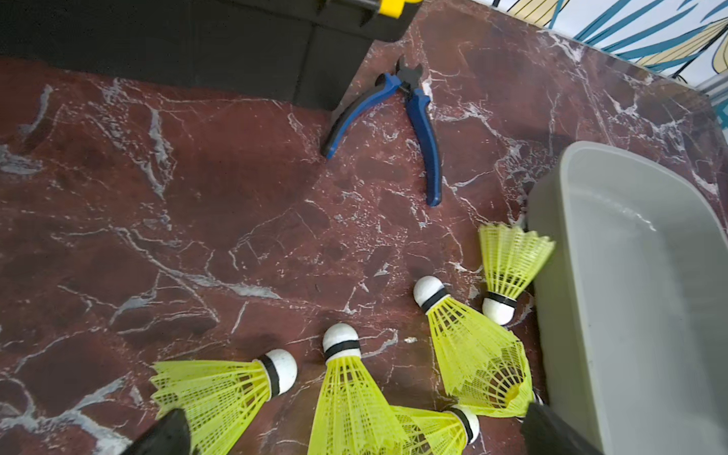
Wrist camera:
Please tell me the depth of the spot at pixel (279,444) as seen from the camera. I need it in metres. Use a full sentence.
The spot at pixel (279,444) has a depth from the camera of 0.22 metres.
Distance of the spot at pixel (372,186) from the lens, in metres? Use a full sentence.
The distance from the camera to the spot at pixel (372,186) is 0.31 metres.
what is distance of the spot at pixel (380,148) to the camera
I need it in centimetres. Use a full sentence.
Measured from the camera, the spot at pixel (380,148) is 33 centimetres away.
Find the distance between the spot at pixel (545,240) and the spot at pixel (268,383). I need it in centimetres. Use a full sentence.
The estimated distance from the spot at pixel (268,383) to the spot at pixel (545,240) is 24 centimetres.
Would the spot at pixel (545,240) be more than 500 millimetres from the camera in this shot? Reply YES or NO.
NO
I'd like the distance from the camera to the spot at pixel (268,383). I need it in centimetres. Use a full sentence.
The estimated depth of the spot at pixel (268,383) from the camera is 21 centimetres.
